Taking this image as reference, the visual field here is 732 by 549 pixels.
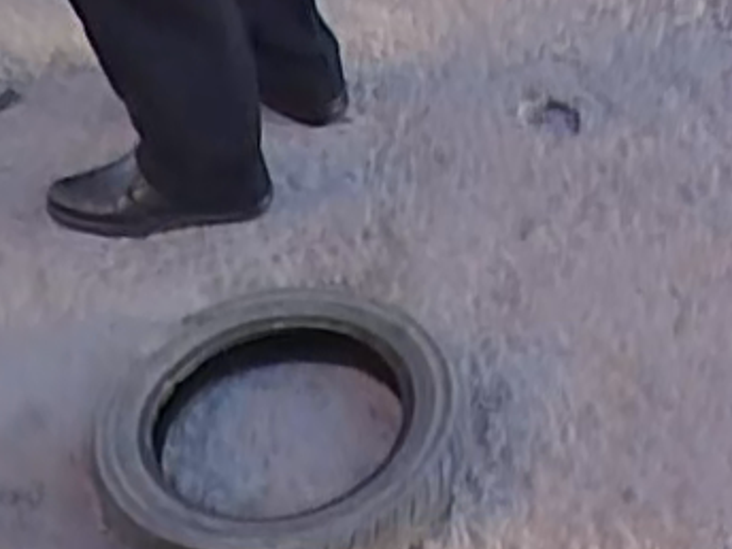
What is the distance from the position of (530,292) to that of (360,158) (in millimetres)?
368

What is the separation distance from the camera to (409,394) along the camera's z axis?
4.049 feet

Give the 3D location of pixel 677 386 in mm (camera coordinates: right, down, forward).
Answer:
(333, 118, 1271)

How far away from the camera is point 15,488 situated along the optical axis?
1.24 metres

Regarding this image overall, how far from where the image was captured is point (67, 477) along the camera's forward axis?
4.052 ft

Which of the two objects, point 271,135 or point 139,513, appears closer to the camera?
point 139,513

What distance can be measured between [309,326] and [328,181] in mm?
369

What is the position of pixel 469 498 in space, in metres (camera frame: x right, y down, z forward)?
(0.102, 0.221, 1.183)

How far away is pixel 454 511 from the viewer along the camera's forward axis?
3.829ft

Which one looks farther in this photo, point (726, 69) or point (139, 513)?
point (726, 69)

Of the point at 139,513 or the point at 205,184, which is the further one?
the point at 205,184

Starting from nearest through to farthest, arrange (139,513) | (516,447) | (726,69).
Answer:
(139,513) < (516,447) < (726,69)

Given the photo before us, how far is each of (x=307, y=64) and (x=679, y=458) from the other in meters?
0.72

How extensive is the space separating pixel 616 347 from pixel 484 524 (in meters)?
0.29

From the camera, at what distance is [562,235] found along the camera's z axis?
4.848 feet

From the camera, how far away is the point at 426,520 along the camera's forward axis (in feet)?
3.63

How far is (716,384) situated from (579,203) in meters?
0.36

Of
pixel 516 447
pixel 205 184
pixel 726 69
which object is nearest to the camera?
pixel 516 447

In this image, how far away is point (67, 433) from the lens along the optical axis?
1.26m

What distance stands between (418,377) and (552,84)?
72.8 centimetres

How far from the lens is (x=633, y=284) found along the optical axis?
4.609 ft

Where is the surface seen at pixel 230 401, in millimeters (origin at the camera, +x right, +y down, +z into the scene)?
(-143, 135, 1300)

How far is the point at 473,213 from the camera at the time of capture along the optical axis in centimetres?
157.0
